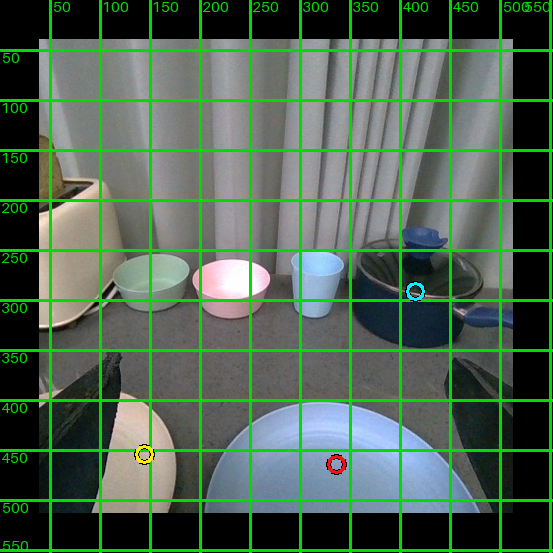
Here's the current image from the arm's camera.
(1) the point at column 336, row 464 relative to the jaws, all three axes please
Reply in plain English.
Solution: Move 7.6 centimeters to the right, 26.8 centimeters down and 16.0 centimeters forward.
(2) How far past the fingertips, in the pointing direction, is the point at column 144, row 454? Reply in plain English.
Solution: Close to 15.9 centimeters.
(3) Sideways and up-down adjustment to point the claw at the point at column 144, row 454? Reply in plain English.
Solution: 10.5 centimeters to the left and 25.4 centimeters down to line up with the point at column 144, row 454.
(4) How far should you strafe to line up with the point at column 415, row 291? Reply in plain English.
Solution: 20.0 centimeters to the right.
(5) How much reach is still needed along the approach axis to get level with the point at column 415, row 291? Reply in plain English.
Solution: Close to 34.2 centimeters.
